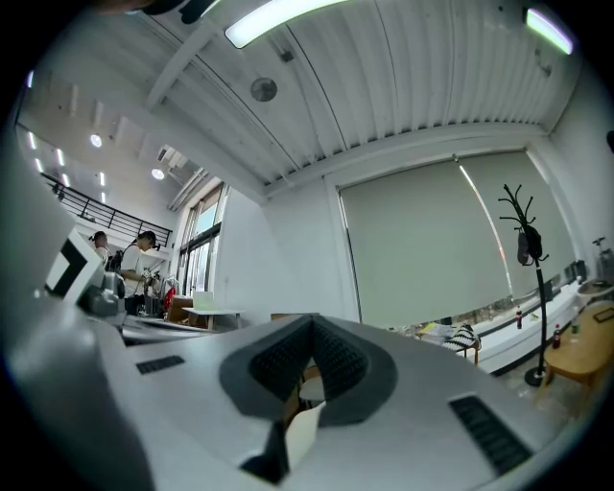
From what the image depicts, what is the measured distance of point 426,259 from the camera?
4.111 ft

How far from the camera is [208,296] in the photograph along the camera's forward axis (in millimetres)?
1807

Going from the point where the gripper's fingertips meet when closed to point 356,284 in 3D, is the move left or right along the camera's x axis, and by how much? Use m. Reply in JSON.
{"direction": "right", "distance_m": 0.480}

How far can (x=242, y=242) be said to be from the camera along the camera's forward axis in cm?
225.5

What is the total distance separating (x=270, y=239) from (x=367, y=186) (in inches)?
59.14

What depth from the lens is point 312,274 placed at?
156.6cm

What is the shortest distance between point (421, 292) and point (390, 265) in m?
0.414

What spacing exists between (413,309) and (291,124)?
7.688 ft

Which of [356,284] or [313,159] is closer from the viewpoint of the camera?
[356,284]

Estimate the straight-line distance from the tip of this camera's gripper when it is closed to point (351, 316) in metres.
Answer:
1.342

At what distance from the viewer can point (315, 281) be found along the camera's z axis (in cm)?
152.9

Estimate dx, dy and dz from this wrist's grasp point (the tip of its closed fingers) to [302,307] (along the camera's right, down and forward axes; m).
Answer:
(-0.105, 0.608, 1.398)

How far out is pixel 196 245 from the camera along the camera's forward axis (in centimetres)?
378.7

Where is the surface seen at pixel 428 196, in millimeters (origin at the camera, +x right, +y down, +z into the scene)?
(1338, -586, 1377)

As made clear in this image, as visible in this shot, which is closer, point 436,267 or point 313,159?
point 436,267

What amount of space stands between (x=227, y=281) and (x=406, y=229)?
2.653m

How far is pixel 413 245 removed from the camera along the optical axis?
53.15 inches

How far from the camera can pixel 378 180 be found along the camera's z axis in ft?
5.591

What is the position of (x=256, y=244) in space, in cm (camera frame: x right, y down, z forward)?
(-84.1, -3.6, 208.3)

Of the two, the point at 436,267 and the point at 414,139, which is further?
the point at 414,139

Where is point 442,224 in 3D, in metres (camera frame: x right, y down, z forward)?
(1.387, -0.232, 1.241)

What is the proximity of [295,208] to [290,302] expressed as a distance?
121.0cm

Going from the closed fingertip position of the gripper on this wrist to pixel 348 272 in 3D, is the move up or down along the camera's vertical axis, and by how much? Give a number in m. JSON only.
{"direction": "down", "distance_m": 0.207}

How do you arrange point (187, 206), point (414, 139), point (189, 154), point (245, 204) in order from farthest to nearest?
point (187, 206), point (245, 204), point (414, 139), point (189, 154)

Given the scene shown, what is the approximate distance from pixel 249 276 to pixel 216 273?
969 millimetres

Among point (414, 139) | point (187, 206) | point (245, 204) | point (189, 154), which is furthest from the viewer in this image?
point (187, 206)

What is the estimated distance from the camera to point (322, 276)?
1506 mm
